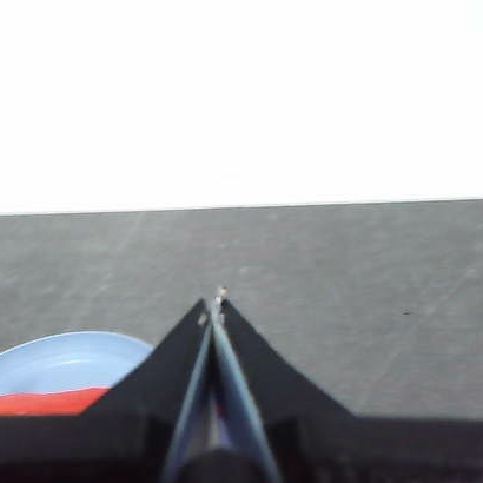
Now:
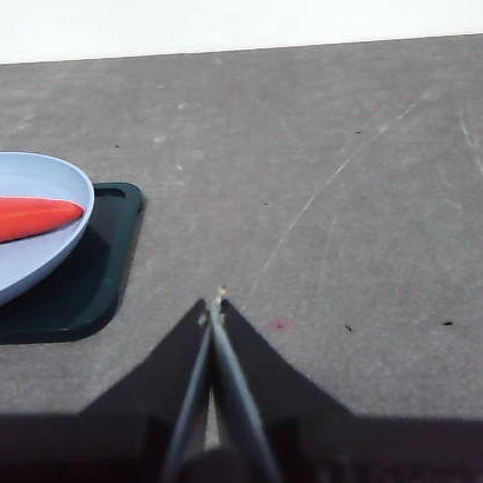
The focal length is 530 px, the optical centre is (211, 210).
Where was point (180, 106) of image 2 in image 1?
[242, 270]
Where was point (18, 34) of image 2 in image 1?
[97, 189]
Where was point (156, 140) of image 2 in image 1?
hidden
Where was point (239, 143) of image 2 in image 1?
[297, 318]
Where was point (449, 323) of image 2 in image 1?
out of view
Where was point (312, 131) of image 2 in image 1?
[364, 308]
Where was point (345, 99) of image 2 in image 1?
[393, 271]
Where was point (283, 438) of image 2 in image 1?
on the gripper
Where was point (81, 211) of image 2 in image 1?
hidden
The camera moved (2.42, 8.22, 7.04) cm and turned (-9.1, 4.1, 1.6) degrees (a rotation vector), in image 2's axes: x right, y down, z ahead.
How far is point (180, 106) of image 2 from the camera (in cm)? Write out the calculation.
Match in image 1: (242, 270)
Lens distortion: small
Without the rotation = (242, 270) rotated by (9.1, -4.1, -1.6) degrees = (204, 185)
Disparity in y = 185 - 106 = 79 px
Pixels from centre = 185 - 210 = -25 px
Depth = (focal length * move down - pixels from centre * move ahead) / disparity = (530 * 8.22 - (-25) * 7.04) / 79 = (4356.6 - (-176)) / 79 = 4532.6 / 79 = 57.4 cm
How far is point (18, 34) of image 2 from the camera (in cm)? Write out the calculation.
Match in image 1: (97, 189)
Lens distortion: small
Without the rotation = (97, 189) rotated by (9.1, -4.1, -1.6) degrees = (52, 106)
Disparity in y = 106 - 34 = 72 px
Pixels from centre = 106 - 210 = -104 px
Depth = (focal length * move down - pixels from centre * move ahead) / disparity = (530 * 8.22 - (-104) * 7.04) / 72 = (4356.6 - (-732.16)) / 72 = 5088.76 / 72 = 70.7 cm
